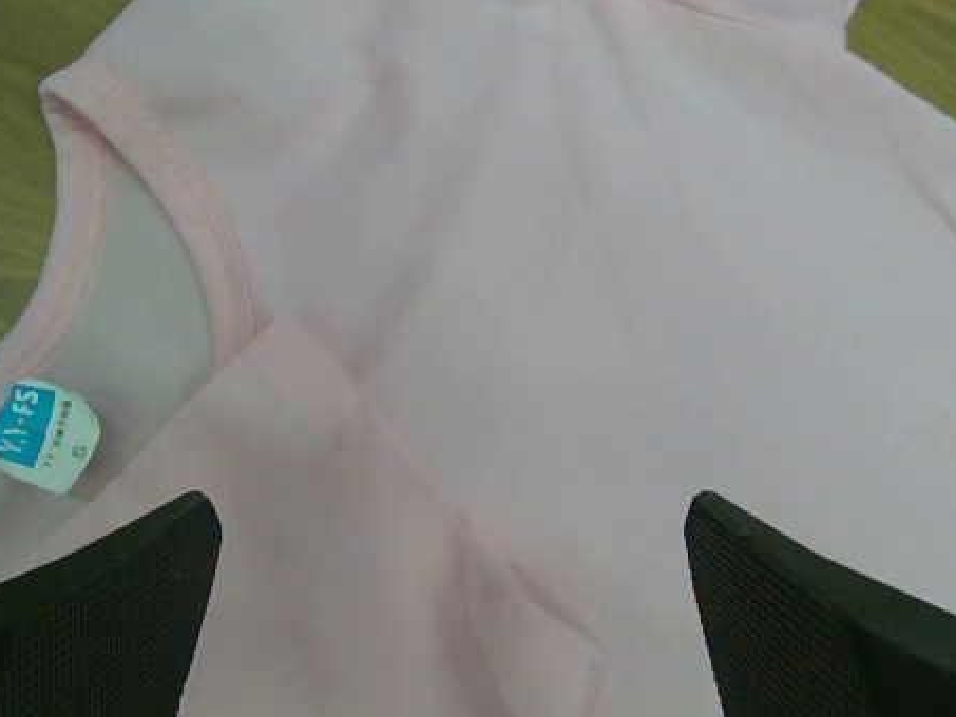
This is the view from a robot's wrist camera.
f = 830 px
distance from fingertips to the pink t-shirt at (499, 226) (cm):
13.2
